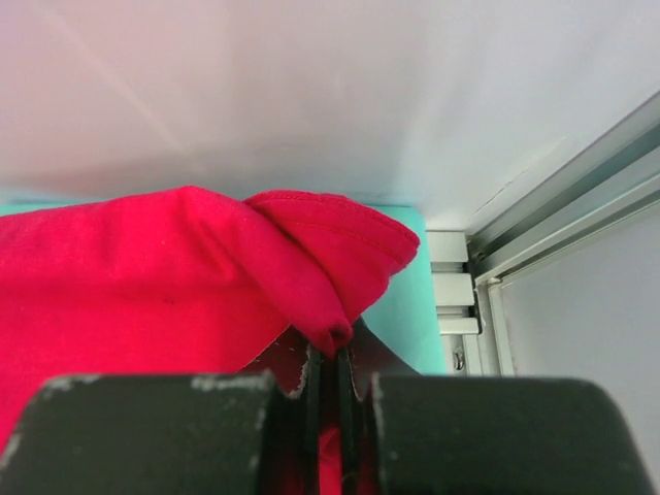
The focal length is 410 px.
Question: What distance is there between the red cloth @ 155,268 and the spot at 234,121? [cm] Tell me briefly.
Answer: Looks like 6.3 centimeters.

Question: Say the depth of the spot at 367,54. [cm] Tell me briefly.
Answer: Maybe 12.5 centimeters.

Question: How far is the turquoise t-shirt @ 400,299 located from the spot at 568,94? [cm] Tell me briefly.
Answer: About 12.0 centimeters apart.

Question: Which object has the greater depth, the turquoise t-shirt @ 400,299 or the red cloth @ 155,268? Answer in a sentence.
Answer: The turquoise t-shirt is further away.

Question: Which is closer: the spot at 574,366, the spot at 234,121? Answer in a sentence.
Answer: The spot at 234,121 is nearer.

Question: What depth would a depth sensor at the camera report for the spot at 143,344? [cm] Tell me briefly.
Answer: Around 15.2 centimeters.

